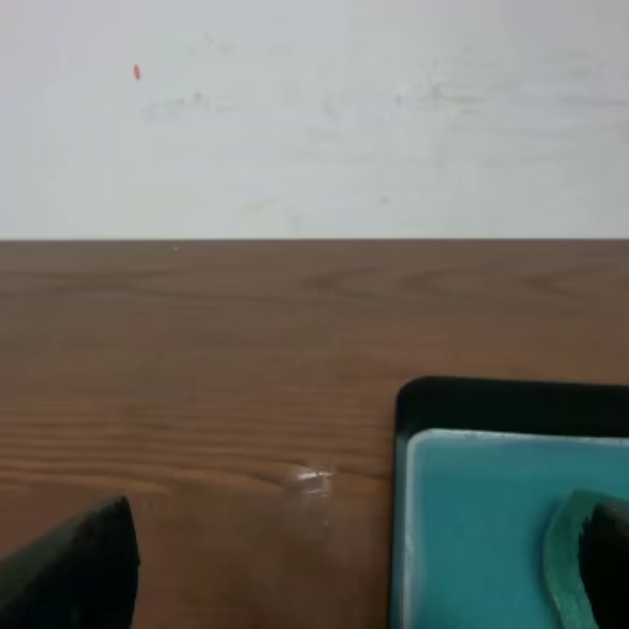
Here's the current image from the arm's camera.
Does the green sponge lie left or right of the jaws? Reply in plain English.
Relative to the end effector, the green sponge falls on the right.
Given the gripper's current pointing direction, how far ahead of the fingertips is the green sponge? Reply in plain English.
To be level with the green sponge, the gripper must still advance 4.9 in.
